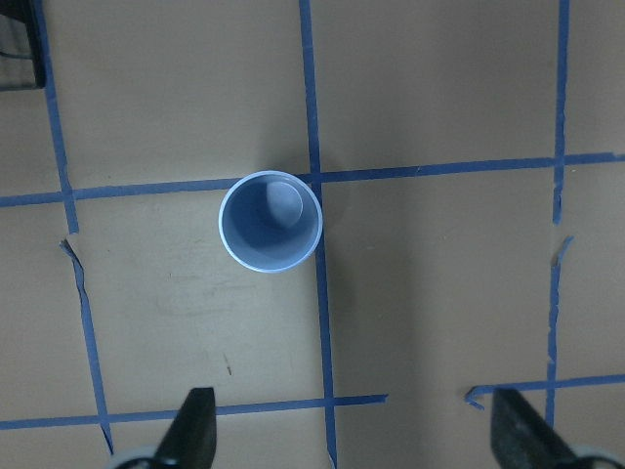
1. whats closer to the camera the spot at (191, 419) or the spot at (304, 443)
the spot at (191, 419)
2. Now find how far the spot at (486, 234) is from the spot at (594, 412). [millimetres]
252 mm
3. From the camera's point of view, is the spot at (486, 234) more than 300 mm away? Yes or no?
yes
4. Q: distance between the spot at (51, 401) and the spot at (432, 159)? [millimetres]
479 mm
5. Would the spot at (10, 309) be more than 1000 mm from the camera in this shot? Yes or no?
no
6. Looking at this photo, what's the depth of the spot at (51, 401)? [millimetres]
495 mm
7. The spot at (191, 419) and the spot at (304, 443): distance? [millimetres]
444 mm
